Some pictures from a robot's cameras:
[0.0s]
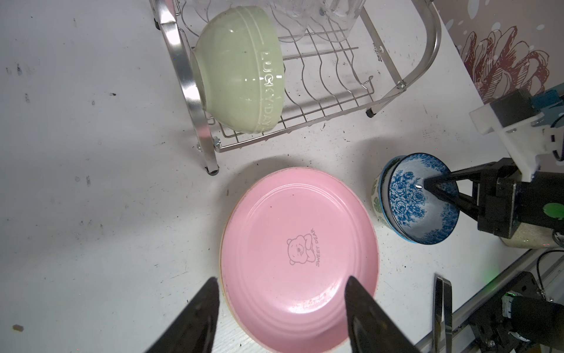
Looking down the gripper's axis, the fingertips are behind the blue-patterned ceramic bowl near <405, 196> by 8 inches.
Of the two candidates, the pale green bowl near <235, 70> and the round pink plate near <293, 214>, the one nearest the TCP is the pale green bowl.
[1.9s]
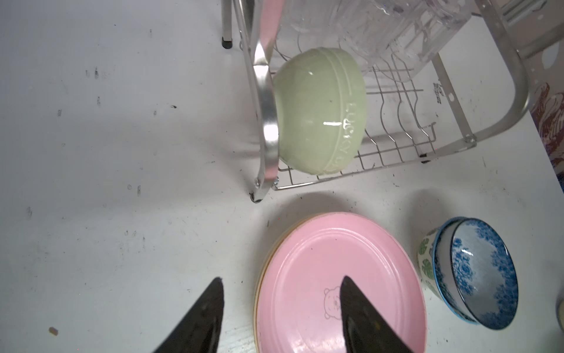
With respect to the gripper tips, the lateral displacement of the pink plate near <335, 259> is 3 inches to the right.
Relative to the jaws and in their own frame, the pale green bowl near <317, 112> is 1 inch to the right, 2 inches up and 4 inches forward.
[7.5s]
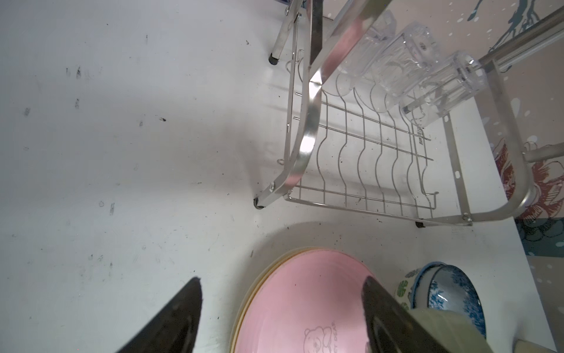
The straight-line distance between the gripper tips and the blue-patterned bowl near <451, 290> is 13 inches.
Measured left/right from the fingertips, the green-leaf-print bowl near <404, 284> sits 7 inches to the right.
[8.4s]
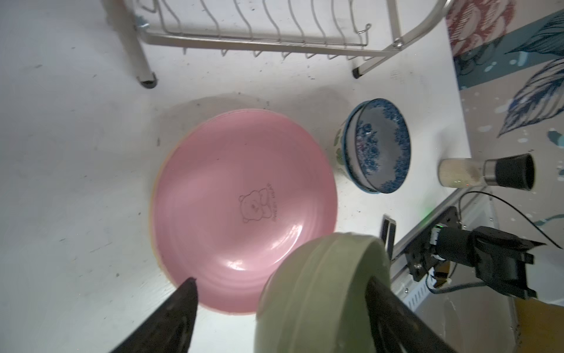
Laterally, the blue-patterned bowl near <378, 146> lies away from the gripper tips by 6 inches to the right.
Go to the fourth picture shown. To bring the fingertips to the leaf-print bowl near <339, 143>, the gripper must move 3 inches to the right, 0 inches up and 7 inches forward.
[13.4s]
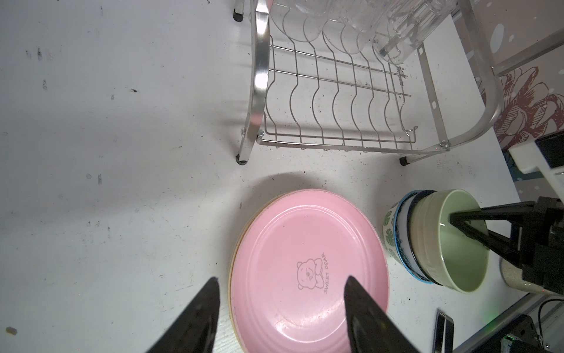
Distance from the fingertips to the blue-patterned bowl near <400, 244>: 9 inches.
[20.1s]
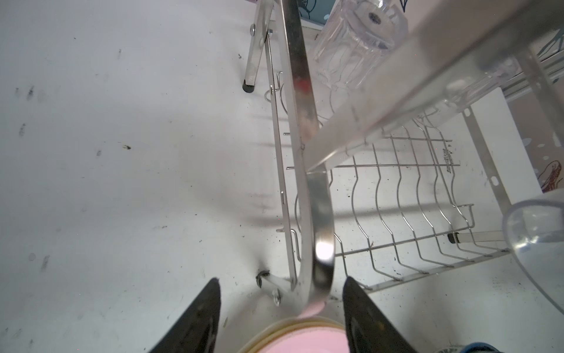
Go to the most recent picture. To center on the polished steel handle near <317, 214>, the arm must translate right.
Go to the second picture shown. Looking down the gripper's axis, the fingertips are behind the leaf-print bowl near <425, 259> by 5 inches.
